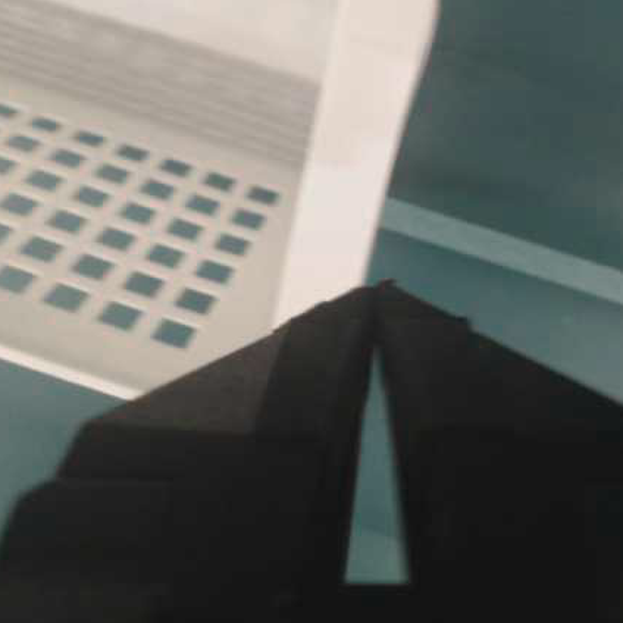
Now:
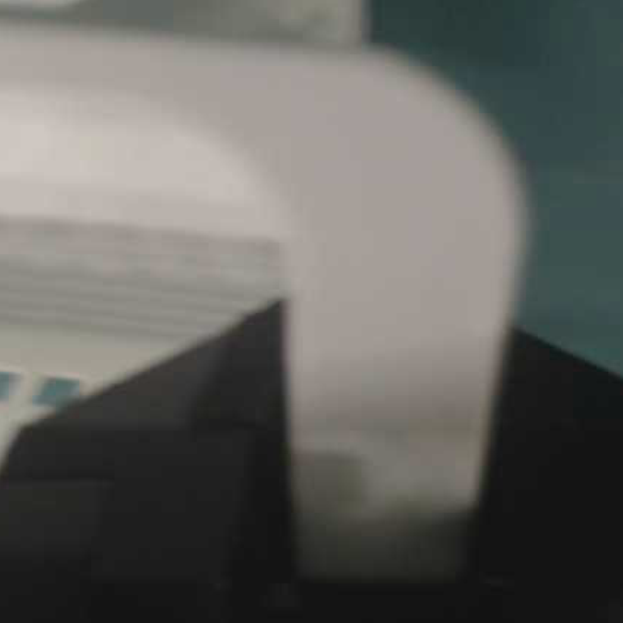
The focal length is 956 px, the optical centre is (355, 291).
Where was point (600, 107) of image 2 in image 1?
[539, 33]
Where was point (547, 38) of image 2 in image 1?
out of view
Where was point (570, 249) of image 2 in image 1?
[504, 132]
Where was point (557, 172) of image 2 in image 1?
[505, 73]
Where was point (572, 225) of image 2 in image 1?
[508, 114]
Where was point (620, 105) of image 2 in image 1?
[553, 34]
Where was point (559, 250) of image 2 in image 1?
[496, 131]
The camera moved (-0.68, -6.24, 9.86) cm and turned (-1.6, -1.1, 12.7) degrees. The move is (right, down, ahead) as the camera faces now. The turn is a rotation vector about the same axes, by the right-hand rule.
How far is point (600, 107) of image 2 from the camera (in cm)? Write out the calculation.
Match in image 1: (539, 33)
Lens distortion: small
With the camera's turn undone = (539, 33) rotated by (1.6, 1.1, -12.7) degrees = (495, -33)
Parallax in y = -33 - 107 = -140 px
Pixels from centre = -33 - 291 = -324 px
Depth = (focal length · move down - pixels from centre · move ahead) / parallax = (956 · (-6.24) - (-324) · 9.86) / (-140) = (-5965.44 - (-3194.64)) / (-140) = -2770.8 / (-140) = 19.8 cm
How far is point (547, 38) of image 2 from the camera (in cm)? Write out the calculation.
Match in image 1: out of view, so can't triangulate
Depth ≈ 18.8 cm
